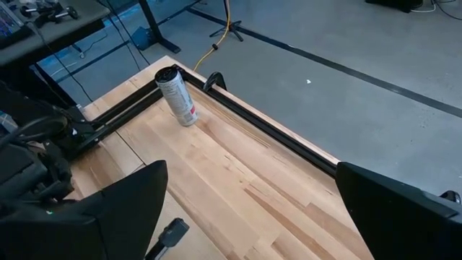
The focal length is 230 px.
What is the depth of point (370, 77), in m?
1.82
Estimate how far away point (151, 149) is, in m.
0.60
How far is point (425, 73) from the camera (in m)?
1.76
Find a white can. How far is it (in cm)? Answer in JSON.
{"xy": [169, 79], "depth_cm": 52.0}
